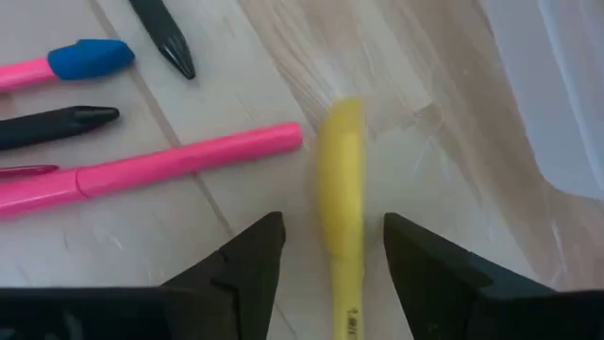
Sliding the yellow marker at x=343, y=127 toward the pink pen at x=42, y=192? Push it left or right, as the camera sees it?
left
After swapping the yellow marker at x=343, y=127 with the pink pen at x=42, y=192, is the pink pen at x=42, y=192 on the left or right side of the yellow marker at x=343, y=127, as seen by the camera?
right
